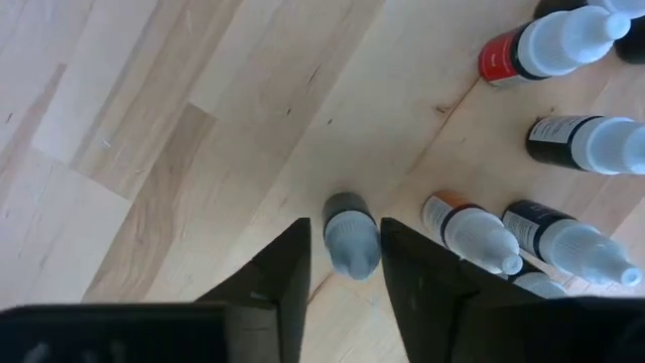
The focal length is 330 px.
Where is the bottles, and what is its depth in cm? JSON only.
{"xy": [575, 141], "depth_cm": 10.5}
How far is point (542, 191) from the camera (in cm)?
13.4
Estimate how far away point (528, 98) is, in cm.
12.7
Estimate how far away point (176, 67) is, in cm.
12.1
